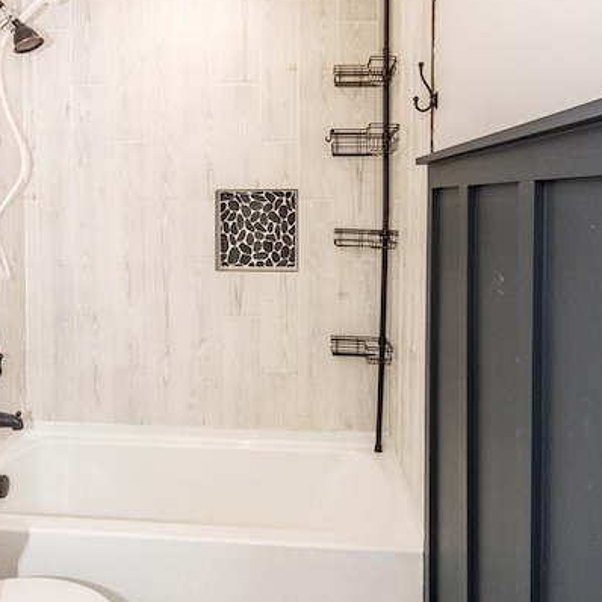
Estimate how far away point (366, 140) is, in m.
2.531
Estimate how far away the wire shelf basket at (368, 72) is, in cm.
251.8
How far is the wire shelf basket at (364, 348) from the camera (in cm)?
255.1
